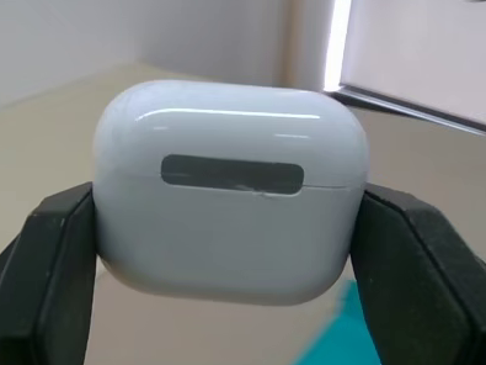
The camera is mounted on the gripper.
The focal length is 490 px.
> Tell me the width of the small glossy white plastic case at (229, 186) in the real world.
4.7 centimeters
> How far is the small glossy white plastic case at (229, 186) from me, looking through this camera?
8.4 centimeters
